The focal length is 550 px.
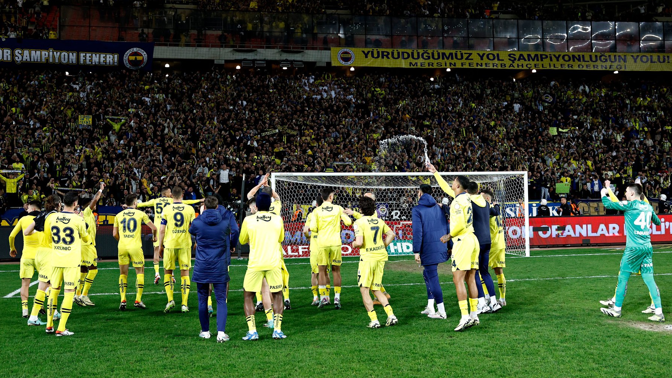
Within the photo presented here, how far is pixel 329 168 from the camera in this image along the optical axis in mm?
27904

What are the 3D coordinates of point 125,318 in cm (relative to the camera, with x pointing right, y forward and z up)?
(-397, 1020, -244)

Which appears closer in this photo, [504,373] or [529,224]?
[504,373]

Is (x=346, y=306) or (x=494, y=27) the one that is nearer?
(x=346, y=306)

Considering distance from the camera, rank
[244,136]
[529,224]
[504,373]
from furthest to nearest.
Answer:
[244,136]
[529,224]
[504,373]

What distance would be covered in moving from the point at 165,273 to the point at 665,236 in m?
21.7

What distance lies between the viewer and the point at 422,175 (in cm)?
1851

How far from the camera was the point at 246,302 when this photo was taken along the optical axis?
8406mm

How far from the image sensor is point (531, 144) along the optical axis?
3375 centimetres

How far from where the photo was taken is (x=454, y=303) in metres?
11.3

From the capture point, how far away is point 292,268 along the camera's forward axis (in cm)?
1751

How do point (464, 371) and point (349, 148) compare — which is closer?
point (464, 371)

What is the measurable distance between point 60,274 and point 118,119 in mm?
22175

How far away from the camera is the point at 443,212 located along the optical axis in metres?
10.0

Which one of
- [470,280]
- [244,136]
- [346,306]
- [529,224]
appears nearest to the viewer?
[470,280]

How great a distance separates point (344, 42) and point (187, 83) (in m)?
11.2

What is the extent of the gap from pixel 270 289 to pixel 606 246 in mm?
18927

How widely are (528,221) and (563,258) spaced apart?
77.9 inches

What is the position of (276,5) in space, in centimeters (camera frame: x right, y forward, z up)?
(-432, 3977, 1329)

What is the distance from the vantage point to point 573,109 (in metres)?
38.1

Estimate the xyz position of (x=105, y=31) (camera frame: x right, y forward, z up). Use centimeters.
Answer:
(-1478, 3493, 1011)

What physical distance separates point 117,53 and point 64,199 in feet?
87.0

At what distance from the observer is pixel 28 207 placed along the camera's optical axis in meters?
10.9
